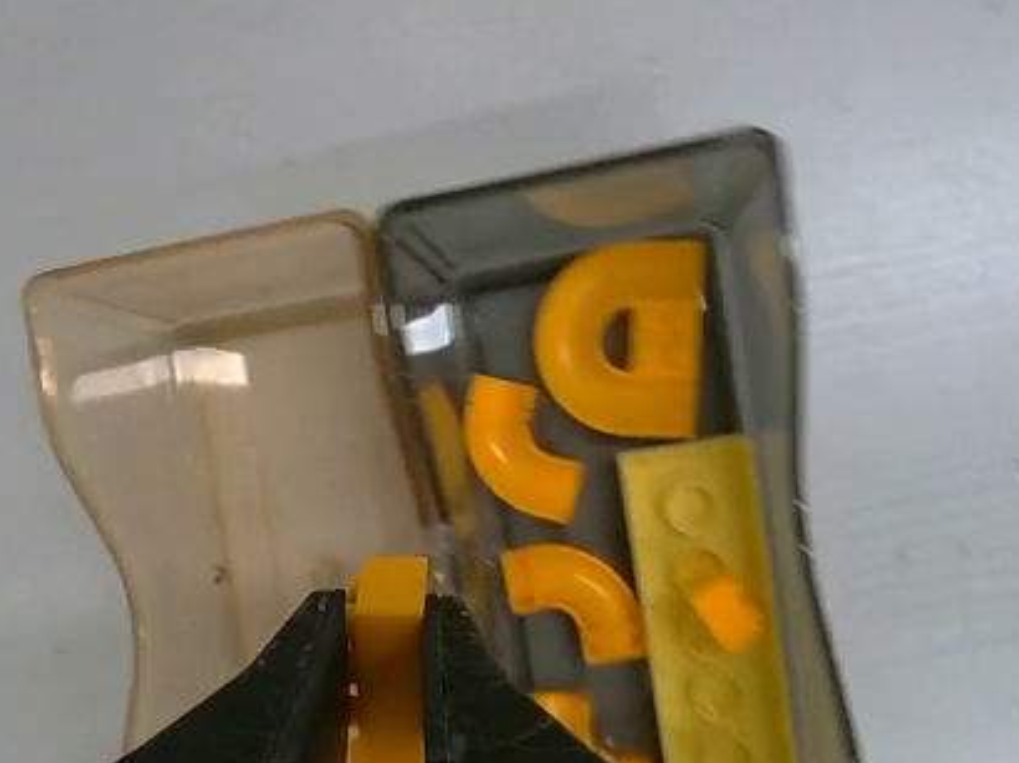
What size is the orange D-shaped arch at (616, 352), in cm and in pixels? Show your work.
Physical size ≈ 4.6 cm
Opposite edges: (613, 433), (622, 244)
Size in the image = √((622 − 613)² + (433 − 244)²) = 189 px
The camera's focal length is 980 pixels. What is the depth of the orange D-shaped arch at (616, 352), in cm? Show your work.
Distance from the camera = focal length × physical size ÷ size in the image = 980 × 4.6 ÷ 189 = 23.9 cm
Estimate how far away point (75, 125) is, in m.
0.28
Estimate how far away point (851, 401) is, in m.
0.24
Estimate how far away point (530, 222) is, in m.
0.22
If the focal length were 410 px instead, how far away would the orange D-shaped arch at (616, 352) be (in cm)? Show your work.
Distance from the camera = focal length × physical size ÷ size in the image = 410 × 4.6 ÷ 189 = 10.0 cm
